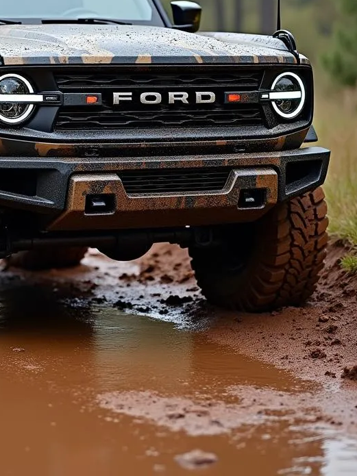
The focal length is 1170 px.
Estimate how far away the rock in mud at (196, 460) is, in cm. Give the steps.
Opposite edges: (179, 464), (213, 454)
Physical size ≈ 12.2 cm
Apparent size = √((213 − 179)² + (464 − 454)²) = 35 px
Depth = focal length × physical size ÷ apparent size = 1170 × 12.2 ÷ 35 = 407.8 cm
